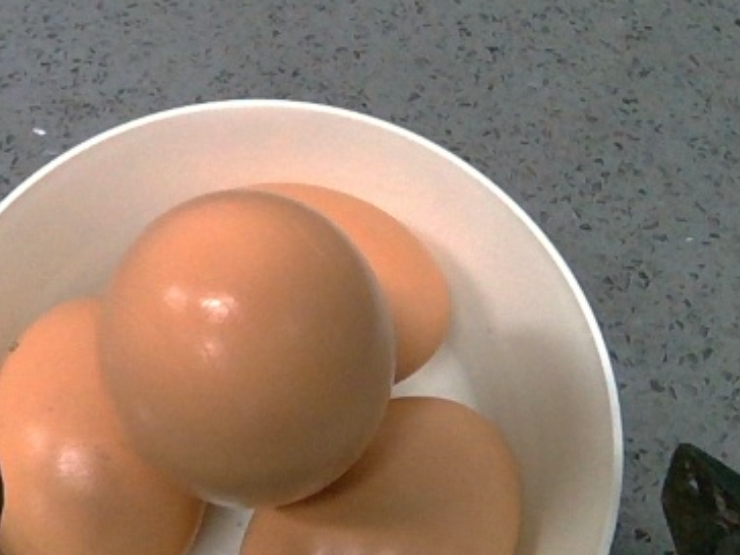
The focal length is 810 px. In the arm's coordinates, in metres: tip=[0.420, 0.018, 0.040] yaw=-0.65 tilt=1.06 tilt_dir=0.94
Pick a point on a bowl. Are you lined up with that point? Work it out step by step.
Bowl: pixel (558, 338)
Going straight down, the gripper lands at: (312, 496)
Gap right in the picture ≈ 0.044 m
Gap up in the picture ≈ 0.032 m
Picture right, in the arm's axes = (cos(yaw), sin(yaw)) = (cos(-0.65), sin(-0.65)) = (0.796, -0.605)
Picture up, in the arm's axes = (-sin(yaw), cos(yaw)) = (0.605, 0.796)
Move = gap right * picture right + gap up * picture up = 0.044 * (0.796, -0.605) + 0.032 * (0.605, 0.796) = (0.054, -0.001) m
Target = tip + move = (0.420, 0.018) + (0.054, -0.001) = (0.474, 0.017) m
Distance to move = sqrt(0.054^2 + (-0.001)^2) = 0.054 m
Lined up (within 0.02 m)? 0.054 >= 0.02, so no
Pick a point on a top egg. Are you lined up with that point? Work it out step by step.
Top egg: pixel (249, 342)
Going straight down, the gripper lands at: (312, 496)
Gap right in the picture ≈ -0.009 m
Gap up in the picture ≈ 0.013 m
Picture right, in the arm's axes = (cos(yaw), sin(yaw)) = (cos(-0.65), sin(-0.65)) = (0.796, -0.605)
Picture up, in the arm's axes = (-sin(yaw), cos(yaw)) = (0.605, 0.796)
Move = gap right * picture right + gap up * picture up = -0.009 * (0.796, -0.605) + 0.013 * (0.605, 0.796) = (0.001, 0.016) m
Target = tip + move = (0.420, 0.018) + (0.001, 0.016) = (0.421, 0.034) m
Distance to move = sqrt(0.001^2 + 0.016^2) = 0.016 m
Lined up (within 0.02 m)? 0.016 < 0.02, so yes
